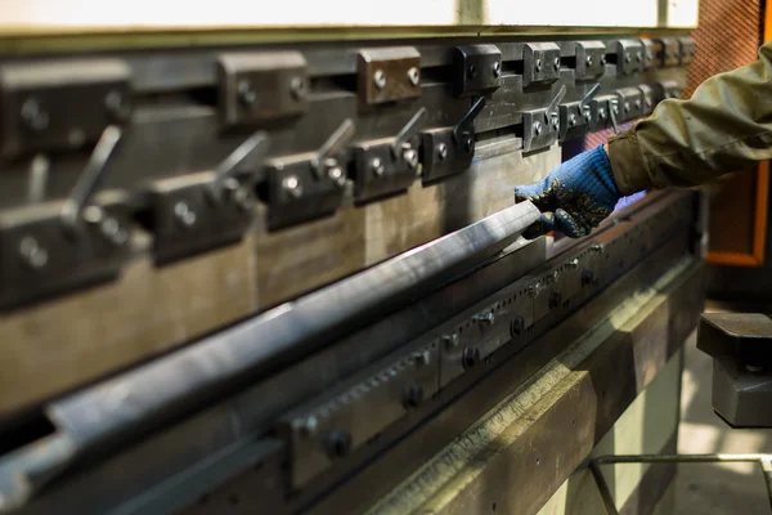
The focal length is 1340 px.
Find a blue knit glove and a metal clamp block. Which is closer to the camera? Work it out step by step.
Blue knit glove: pixel (573, 196), depth ≈ 196.9 cm
Metal clamp block: pixel (205, 205), depth ≈ 130.4 cm
Compare the depths: 130.4 < 196.9
Closer to the camera: metal clamp block
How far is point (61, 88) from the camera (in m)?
1.151
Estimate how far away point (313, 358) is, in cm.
148.2
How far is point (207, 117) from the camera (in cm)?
130.0
